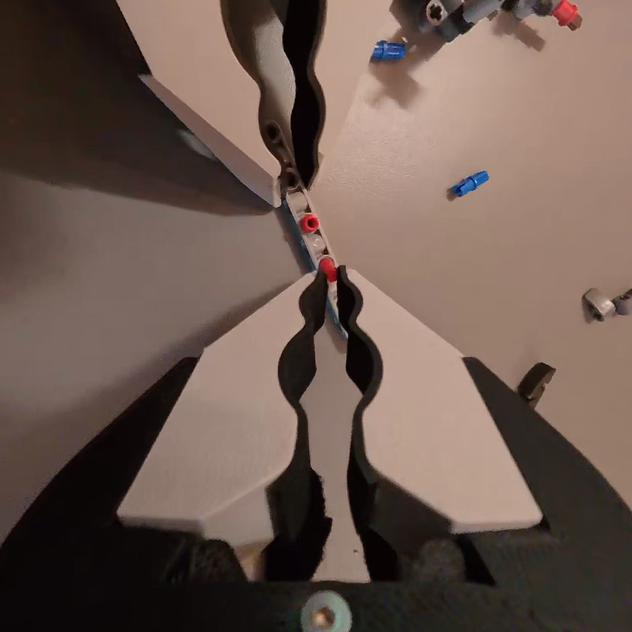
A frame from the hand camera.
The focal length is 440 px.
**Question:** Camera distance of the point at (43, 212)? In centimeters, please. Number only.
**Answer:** 14.0

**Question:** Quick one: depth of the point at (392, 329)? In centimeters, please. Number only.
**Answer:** 10.3

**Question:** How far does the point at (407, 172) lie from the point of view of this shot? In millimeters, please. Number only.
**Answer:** 169

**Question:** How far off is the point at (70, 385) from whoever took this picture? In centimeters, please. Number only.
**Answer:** 15.1

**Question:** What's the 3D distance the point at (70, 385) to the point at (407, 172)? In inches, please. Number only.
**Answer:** 5.7

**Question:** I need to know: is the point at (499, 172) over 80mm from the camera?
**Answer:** Yes

